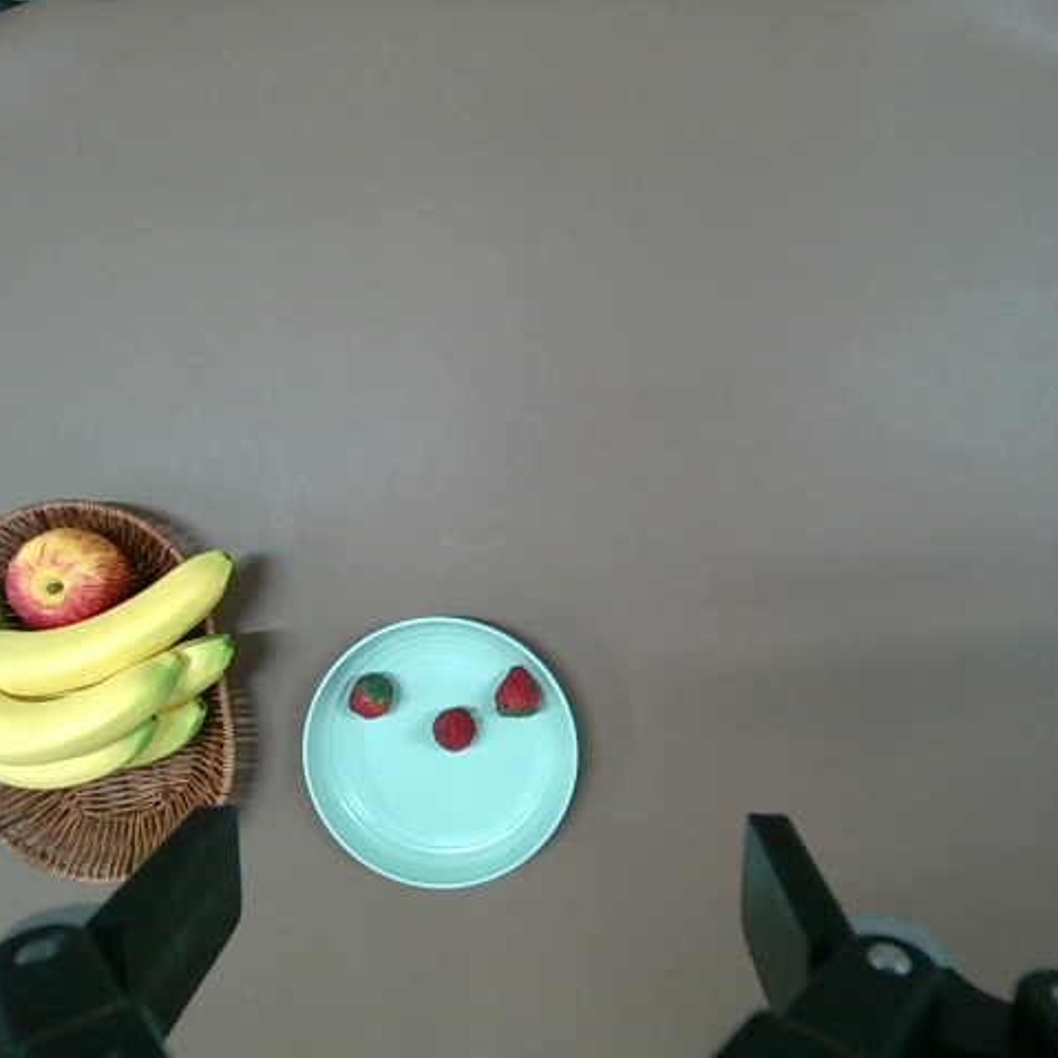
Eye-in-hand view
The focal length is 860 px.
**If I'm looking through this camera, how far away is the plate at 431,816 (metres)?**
0.638 m from the camera.

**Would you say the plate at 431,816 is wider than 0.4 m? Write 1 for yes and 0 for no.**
0

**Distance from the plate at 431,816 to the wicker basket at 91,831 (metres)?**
My estimate is 0.257 m.

